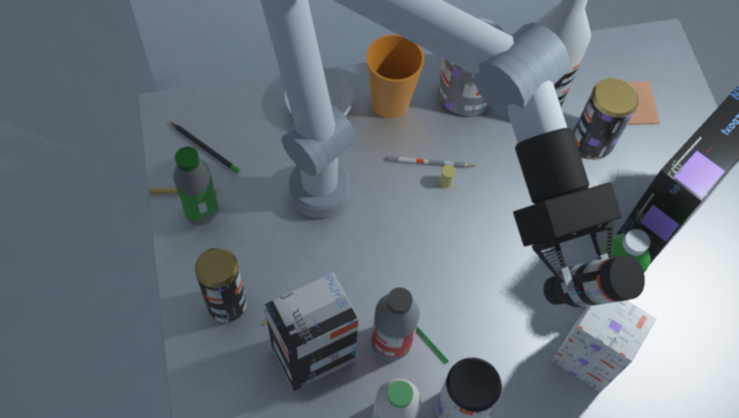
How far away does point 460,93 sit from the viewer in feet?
4.280

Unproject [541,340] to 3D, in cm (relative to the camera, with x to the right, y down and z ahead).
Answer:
(23.3, 17.7, 120.0)

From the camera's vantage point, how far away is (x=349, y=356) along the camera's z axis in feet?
3.758

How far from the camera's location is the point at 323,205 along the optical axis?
1239mm

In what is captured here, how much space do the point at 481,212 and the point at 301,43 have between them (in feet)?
1.391

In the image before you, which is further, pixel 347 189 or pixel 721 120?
pixel 347 189

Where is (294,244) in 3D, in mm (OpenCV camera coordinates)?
(-106, 50, 1249)

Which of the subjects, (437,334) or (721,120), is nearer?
(721,120)

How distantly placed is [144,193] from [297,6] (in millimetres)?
1349

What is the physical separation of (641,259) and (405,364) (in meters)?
0.333

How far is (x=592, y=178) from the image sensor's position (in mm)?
1318

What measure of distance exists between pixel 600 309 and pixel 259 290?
0.453 meters

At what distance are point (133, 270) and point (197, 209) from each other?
3.144 ft

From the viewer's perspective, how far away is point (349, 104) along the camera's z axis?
133.5 cm

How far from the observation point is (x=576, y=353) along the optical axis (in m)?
1.123

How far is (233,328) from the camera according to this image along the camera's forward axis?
1.189 meters

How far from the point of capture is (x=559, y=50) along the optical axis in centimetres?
87.5

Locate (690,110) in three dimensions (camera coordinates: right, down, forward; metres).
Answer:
(0.499, -0.154, 1.380)

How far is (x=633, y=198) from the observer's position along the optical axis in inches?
51.39

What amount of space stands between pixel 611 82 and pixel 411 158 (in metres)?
0.303

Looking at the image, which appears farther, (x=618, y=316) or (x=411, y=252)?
(x=411, y=252)
